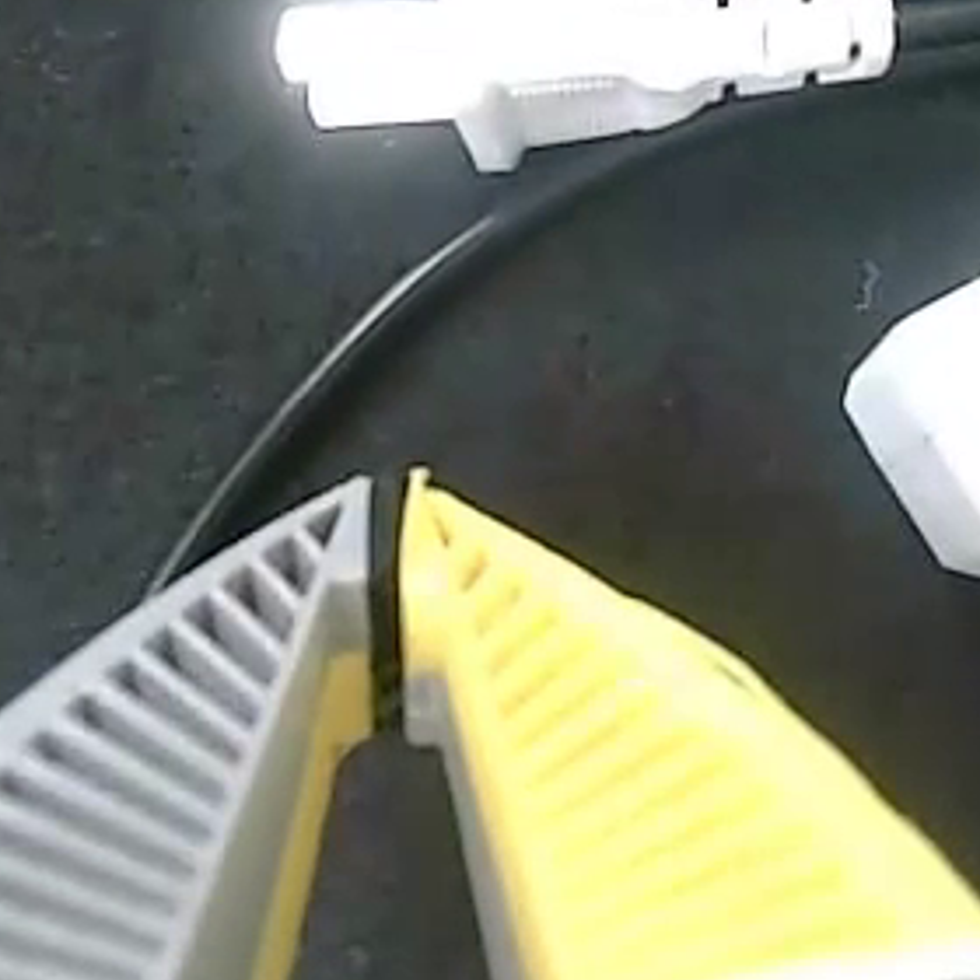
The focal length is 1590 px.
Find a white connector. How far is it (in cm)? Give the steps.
Position in the image: (530, 57)
Endpoints: (277, 36), (778, 89)
Size in the image = √((778 − 277)² + (89 − 36)²) = 504 px
True size ≈ 4.4 cm
Distance from the camera = focal length × true size ÷ size in the image = 1590 × 4.4 ÷ 504 = 13.9 cm
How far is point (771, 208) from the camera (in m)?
0.149
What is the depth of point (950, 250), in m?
0.148
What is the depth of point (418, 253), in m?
0.150
